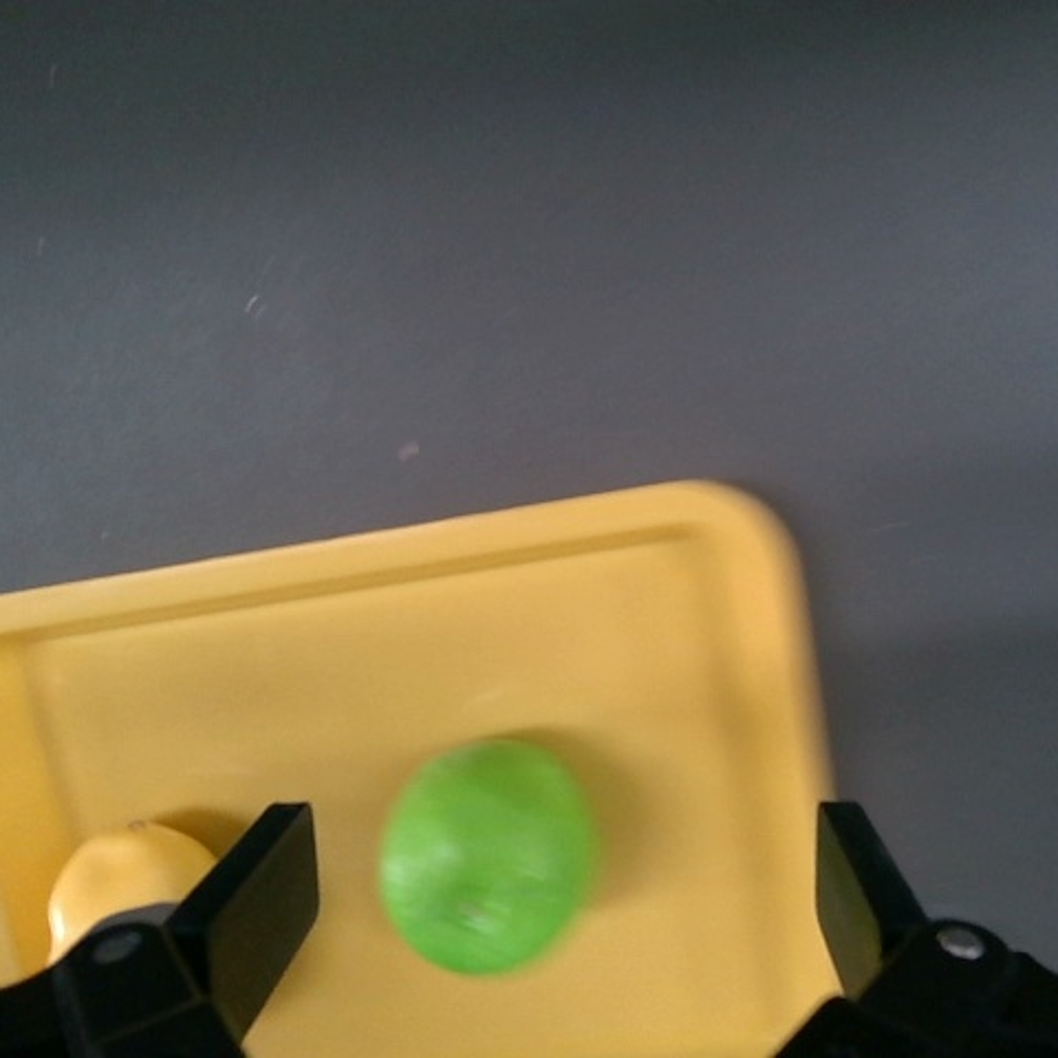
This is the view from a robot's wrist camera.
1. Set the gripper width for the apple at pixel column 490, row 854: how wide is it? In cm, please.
7.3 centimeters wide.
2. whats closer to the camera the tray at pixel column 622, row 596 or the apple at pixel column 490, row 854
The apple is closer to the camera.
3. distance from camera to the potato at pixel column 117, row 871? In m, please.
I'd estimate 0.314 meters.
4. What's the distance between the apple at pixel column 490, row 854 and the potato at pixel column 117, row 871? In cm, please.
My estimate is 15.1 centimeters.
